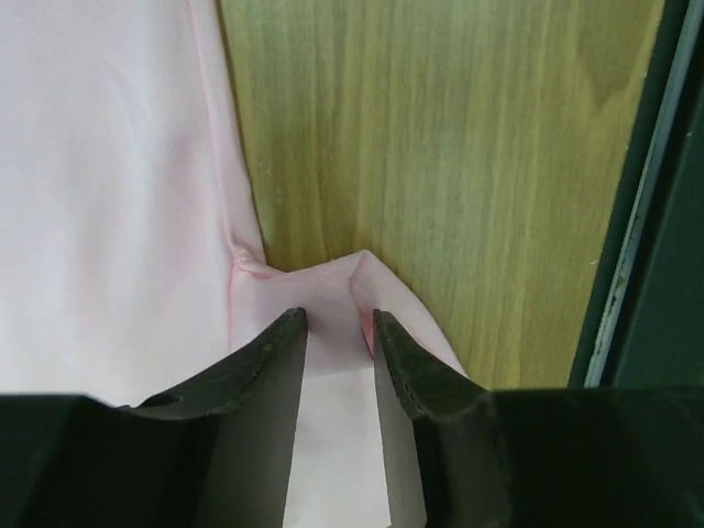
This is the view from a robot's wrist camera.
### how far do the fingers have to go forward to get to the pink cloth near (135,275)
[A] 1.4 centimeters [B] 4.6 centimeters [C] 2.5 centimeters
C

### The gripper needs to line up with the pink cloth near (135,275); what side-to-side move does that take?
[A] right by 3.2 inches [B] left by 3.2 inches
B

